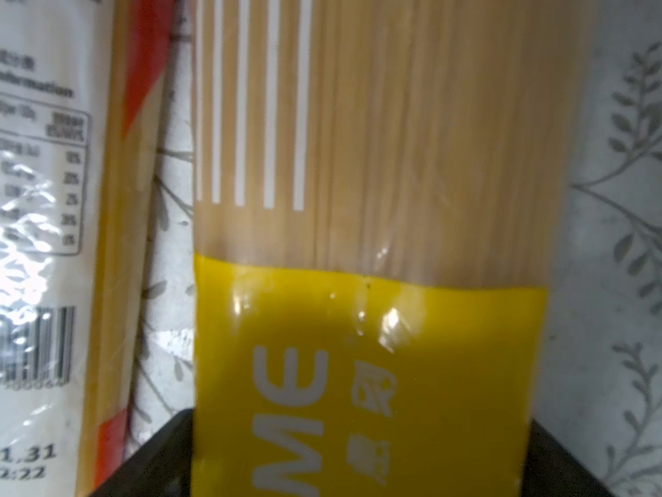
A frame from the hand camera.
### I need to know if the surface at (189, 136) is closer than 0.06 m to the camera.
A) No B) Yes
A

### Depth ordering question: the surface at (168, 333) in front of the surface at (111, 67) relative to the camera?
A) Yes B) No
B

### Give me the depth of the surface at (101, 239).
A) 0.13 m B) 0.06 m C) 0.19 m D) 0.09 m
D

### Distance from the surface at (101, 239) to the surface at (646, 125)?
A) 0.07 m B) 0.13 m
B

### Can you estimate how far the surface at (111, 67) is from the surface at (601, 306)?
A) 0.26 m B) 0.13 m
B

### Between the surface at (189, 136) and the surface at (168, 333), what's the distance?
A) 0.05 m B) 0.08 m
A

### how far away is the surface at (601, 306) from the camera in this shot
A) 0.08 m B) 0.05 m
A

